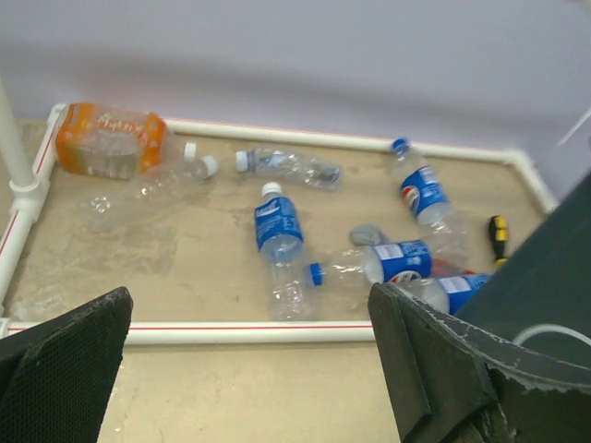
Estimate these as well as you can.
does pixel (390, 317) exceed 9.4 centimetres in distance from the camera
[1] Yes
[2] No
1
Judging from the image, how far is pixel (506, 389) from pixel (77, 324)?
[1] 9.7 centimetres
[2] 19.6 centimetres
1
Need to know the nearer one: pixel (389, 195) or pixel (255, 261).
[1] pixel (389, 195)
[2] pixel (255, 261)
2
